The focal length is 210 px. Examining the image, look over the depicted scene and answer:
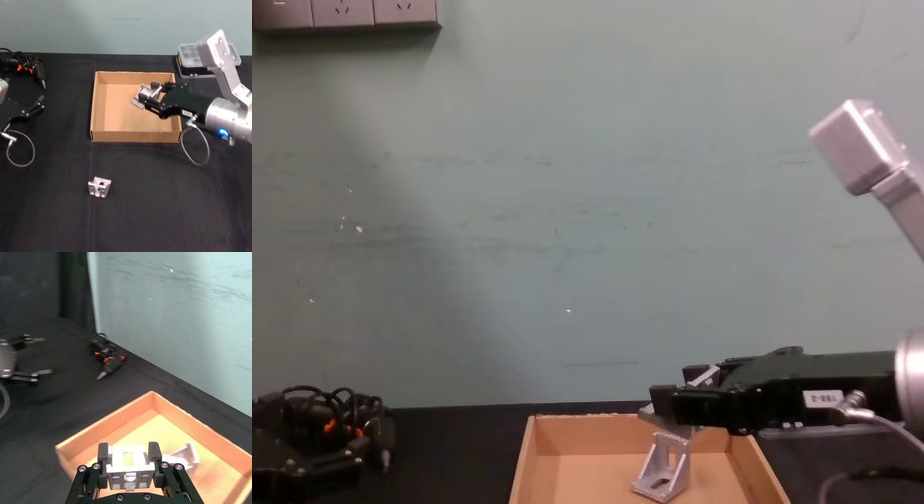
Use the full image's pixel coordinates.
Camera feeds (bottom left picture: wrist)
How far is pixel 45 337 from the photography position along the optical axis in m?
0.65

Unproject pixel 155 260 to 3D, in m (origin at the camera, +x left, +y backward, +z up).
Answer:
(-0.106, -0.746, 0.423)

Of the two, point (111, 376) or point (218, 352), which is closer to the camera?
point (111, 376)

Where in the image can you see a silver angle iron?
[126,465]

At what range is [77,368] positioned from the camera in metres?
0.52

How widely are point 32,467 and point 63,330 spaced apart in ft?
1.66

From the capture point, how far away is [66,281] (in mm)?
879

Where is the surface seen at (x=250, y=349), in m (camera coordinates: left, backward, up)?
(-0.360, -0.620, 0.083)

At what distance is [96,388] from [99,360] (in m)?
0.12

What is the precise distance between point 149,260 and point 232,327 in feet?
1.28

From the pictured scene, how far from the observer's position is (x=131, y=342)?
3.325ft

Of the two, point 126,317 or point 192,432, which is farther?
point 126,317

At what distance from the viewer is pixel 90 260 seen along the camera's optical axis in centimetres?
95.8

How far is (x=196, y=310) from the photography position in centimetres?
69.9

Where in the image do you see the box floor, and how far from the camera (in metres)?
[156,427], 0.373 metres

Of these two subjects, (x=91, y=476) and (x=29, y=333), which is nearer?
(x=91, y=476)

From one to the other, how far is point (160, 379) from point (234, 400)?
0.37 m

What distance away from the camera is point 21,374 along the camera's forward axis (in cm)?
31.6

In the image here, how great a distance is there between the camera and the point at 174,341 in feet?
2.66
